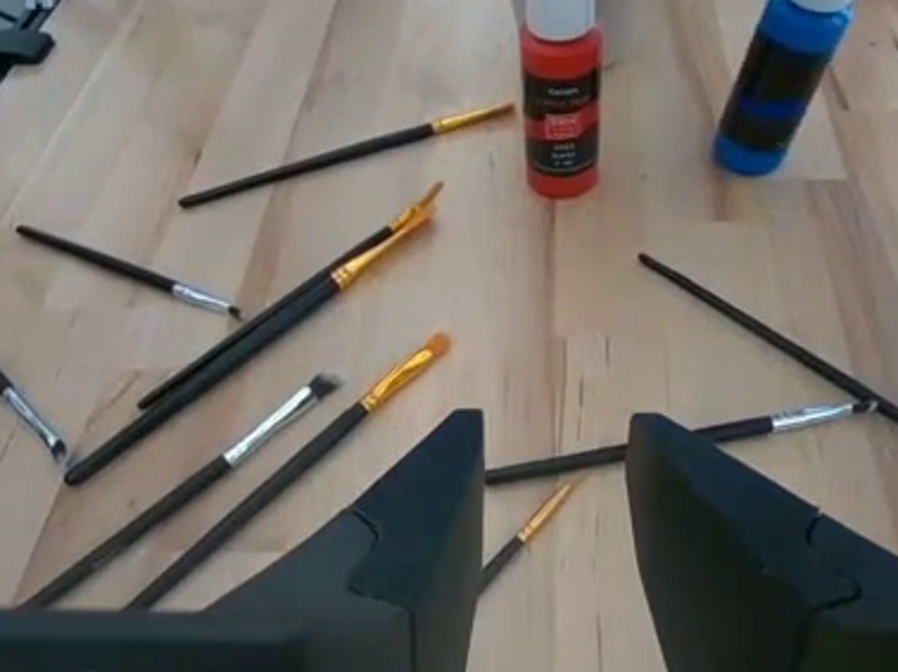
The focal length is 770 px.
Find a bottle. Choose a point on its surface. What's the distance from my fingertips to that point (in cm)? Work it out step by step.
Where the fingertips would meet: pixel (569, 492), depth ~ 10.9 cm
Bottle: pixel (561, 34), depth ~ 29.7 cm
Ahead = object depth - fingertip depth = 29.7 - 10.9 = 18.8 cm
Right of the fingertips ~ 1.5 cm
Down from the fingertips ~ -14.4 cm
Straight-line distance = sqrt(ahead**2 + right**2 + down**2) = sqrt(18.8**2 + 1.5**2 + (-14.4)**2) = 23.7 cm
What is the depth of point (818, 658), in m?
0.058
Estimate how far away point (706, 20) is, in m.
0.437
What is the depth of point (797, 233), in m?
0.333
